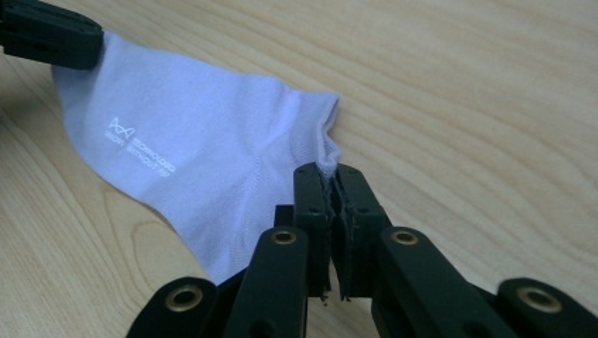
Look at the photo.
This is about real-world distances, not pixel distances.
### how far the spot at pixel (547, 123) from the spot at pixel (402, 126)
6.0 cm.

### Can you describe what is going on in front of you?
A pale lavender piece of cloth, possibly a sock, is stretched over a light wood-grain surface. My black gripper is at its lower right edge, and another black gripper-like part is at its upper left end. The cloth has a small white logo and lettering printed on it.

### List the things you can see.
I can see a pale cloth item with white printing, black gripper jaws with brass-coloured fittings, another black gripper-like part, and a wood-grain surface.

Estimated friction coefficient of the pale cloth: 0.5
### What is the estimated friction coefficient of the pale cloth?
The estimated friction coefficient of the pale cloth is 0.5.

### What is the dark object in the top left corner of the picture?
A black gripper finger or jaw

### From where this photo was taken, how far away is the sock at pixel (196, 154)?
13.2 cm.

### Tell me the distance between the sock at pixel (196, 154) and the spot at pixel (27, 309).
9.2 cm.

